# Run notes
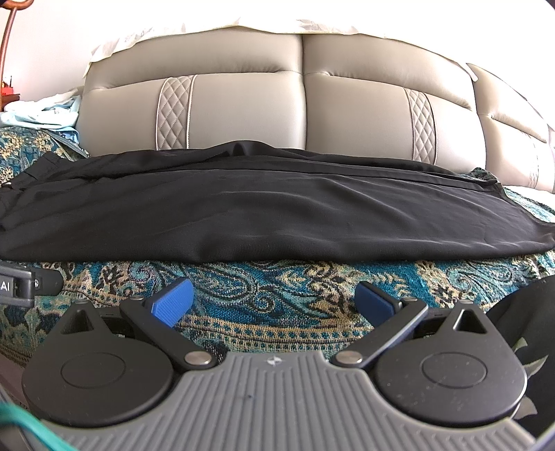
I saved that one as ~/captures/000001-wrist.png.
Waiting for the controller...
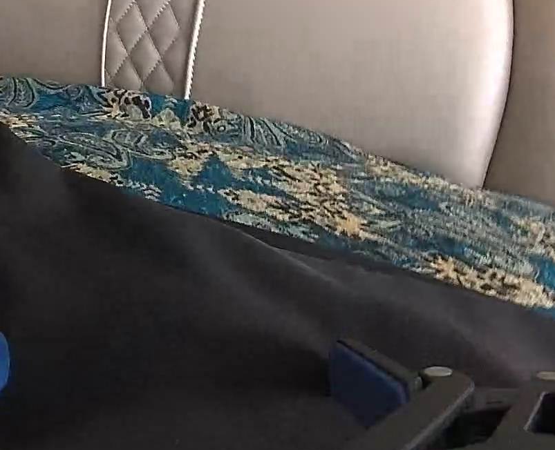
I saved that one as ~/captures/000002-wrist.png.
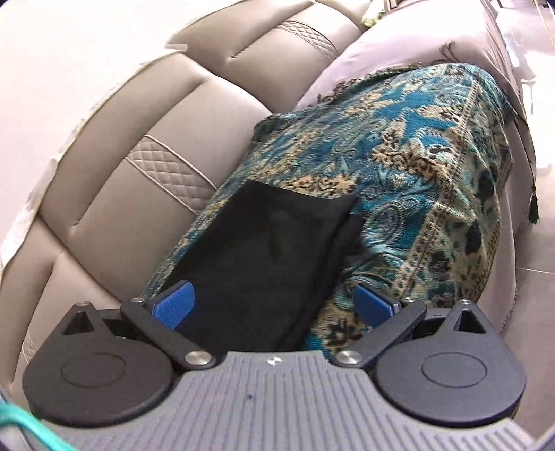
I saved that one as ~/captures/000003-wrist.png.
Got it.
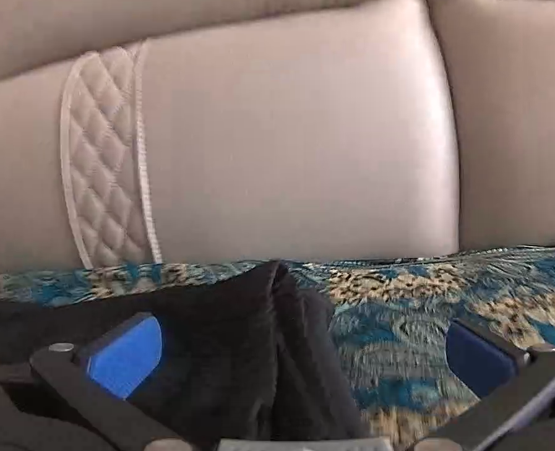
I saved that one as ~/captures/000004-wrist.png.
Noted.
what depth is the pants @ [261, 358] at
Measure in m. roughly 0.218 metres
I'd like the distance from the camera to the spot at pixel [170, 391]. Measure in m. roughly 0.220 metres
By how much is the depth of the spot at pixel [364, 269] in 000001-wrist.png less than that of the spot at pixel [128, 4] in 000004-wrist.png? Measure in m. 0.258 metres
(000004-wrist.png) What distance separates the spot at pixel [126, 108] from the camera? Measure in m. roughly 0.413 metres
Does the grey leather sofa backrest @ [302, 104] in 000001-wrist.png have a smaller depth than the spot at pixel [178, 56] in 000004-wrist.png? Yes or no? no
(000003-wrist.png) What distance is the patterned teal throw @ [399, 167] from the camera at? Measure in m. roughly 0.192 metres
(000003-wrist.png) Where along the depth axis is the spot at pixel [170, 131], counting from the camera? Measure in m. roughly 0.578 metres
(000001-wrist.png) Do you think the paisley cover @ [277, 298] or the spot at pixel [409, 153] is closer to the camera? the paisley cover @ [277, 298]
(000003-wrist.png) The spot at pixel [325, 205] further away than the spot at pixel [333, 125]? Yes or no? no
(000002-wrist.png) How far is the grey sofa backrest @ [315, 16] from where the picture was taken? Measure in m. roughly 0.421 metres
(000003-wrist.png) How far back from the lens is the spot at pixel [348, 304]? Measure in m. roughly 0.151 metres
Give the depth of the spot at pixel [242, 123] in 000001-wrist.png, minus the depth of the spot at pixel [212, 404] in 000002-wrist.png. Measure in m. 0.455 metres
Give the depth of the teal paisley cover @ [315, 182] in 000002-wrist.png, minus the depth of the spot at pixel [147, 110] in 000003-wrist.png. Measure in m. -0.265 metres
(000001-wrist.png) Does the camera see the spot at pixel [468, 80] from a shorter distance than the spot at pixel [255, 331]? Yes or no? no
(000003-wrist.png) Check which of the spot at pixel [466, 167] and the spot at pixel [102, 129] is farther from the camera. the spot at pixel [102, 129]
